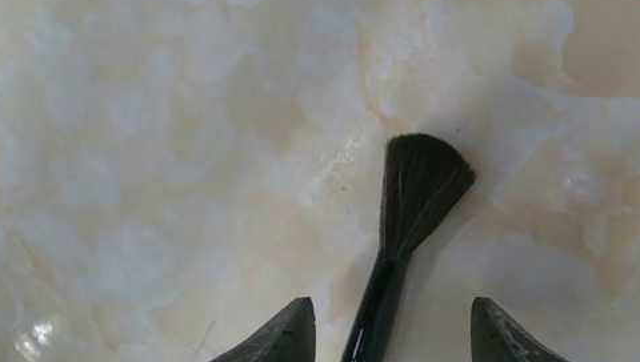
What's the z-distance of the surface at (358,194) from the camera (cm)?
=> The camera is 17 cm from the surface at (358,194).
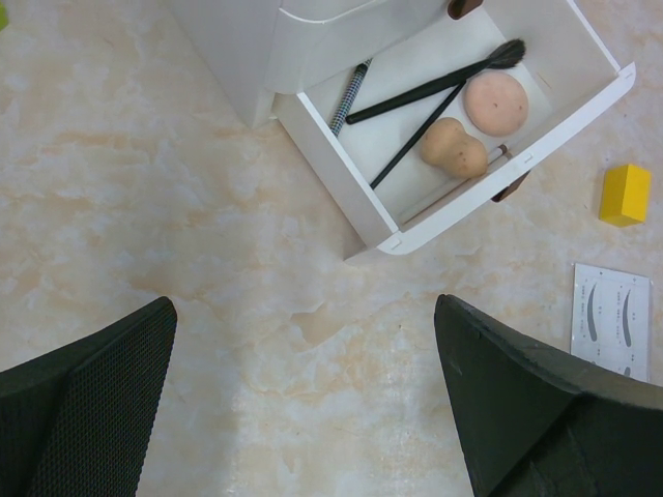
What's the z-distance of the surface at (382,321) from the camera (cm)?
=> The camera is 36 cm from the surface at (382,321).
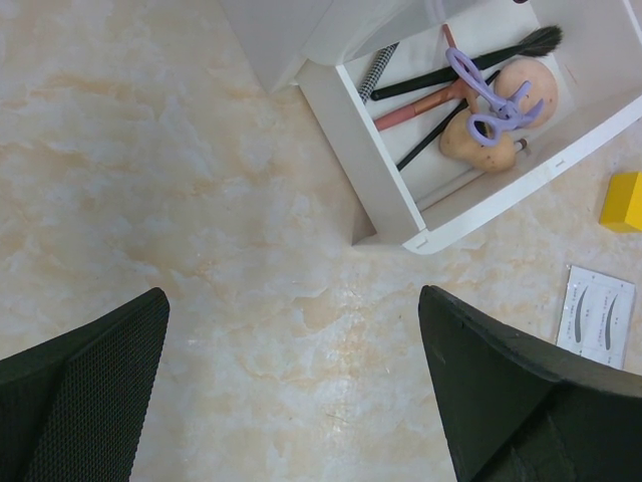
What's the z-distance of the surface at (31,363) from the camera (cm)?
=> The camera is 8 cm from the surface at (31,363).
